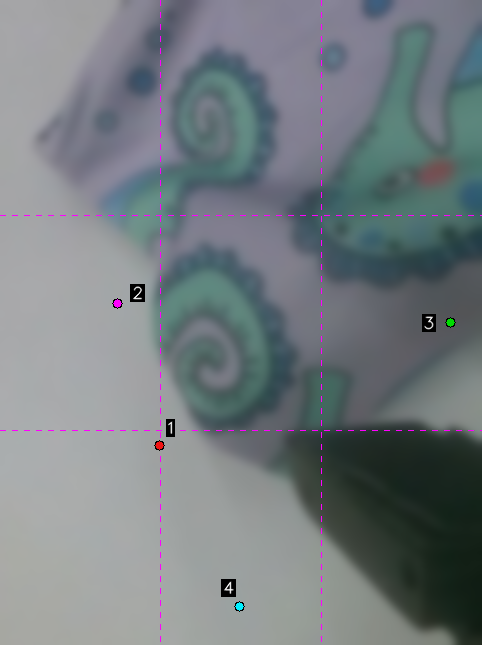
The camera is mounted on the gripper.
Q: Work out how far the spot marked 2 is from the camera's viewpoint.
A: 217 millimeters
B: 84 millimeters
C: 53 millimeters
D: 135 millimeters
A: A
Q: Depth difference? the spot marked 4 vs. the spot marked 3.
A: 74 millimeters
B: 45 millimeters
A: B
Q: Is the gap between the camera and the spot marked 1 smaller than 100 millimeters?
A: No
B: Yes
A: A
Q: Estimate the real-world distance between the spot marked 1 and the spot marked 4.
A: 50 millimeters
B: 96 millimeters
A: A
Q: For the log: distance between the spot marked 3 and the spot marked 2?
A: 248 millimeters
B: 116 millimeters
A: B
